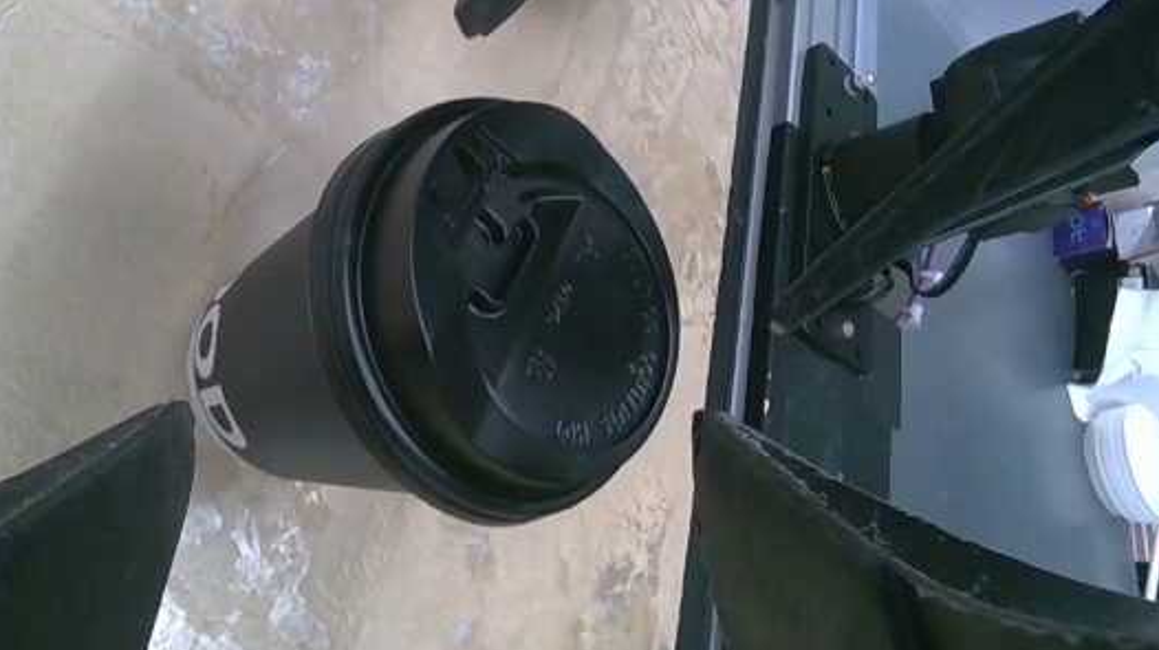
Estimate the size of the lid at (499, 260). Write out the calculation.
Real size ~ 7.6 cm
Edge pixels: (438, 138), (607, 477)
Size in pixels = sqrt((607 - 438)**2 + (477 - 138)**2) = 379 px
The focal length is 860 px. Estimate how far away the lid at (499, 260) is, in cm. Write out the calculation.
Distance from the camera = focal length * real size / size in pixels = 860 * 7.6 / 379 = 17.2 cm
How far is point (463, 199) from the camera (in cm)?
16.6
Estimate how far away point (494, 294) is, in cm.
16.6
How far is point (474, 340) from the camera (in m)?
0.160
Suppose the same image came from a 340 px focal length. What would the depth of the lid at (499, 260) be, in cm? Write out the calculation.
Distance from the camera = focal length * real size / size in pixels = 340 * 7.6 / 379 = 6.8 cm
